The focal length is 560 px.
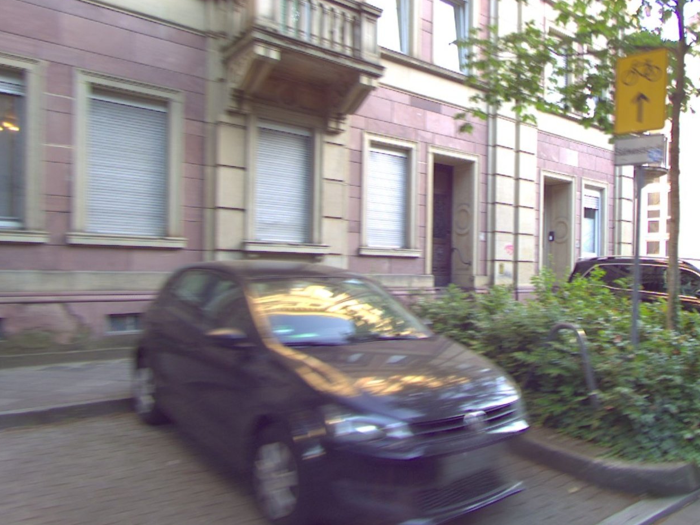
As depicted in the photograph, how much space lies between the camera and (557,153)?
44.0ft

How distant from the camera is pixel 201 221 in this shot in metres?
8.43

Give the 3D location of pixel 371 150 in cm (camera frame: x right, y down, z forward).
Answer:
(42, -198, 1038)

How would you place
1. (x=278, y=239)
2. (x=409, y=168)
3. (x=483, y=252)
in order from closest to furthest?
(x=278, y=239) < (x=409, y=168) < (x=483, y=252)

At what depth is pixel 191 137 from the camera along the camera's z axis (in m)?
8.37

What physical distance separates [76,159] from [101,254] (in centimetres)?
119

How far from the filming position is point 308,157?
9418 millimetres

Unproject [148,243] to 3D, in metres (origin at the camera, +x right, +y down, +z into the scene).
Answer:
(-2.74, -0.25, 7.99)

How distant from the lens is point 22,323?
23.3ft

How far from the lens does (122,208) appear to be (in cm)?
799

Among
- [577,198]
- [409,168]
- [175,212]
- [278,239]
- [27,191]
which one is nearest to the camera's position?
[27,191]

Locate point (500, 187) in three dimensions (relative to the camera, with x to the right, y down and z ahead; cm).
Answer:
(328, -158, 1197)

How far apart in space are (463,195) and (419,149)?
1798 millimetres

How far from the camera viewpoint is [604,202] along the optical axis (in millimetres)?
14763

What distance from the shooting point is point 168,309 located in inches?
193

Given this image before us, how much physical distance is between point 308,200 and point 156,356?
4.97 meters

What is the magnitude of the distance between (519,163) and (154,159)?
25.6ft

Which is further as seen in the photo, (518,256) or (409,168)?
(518,256)

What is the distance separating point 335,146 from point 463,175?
368cm

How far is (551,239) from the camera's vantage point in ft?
47.1

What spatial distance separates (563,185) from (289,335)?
40.3 ft

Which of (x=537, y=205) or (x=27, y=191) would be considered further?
(x=537, y=205)

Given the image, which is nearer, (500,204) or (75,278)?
(75,278)
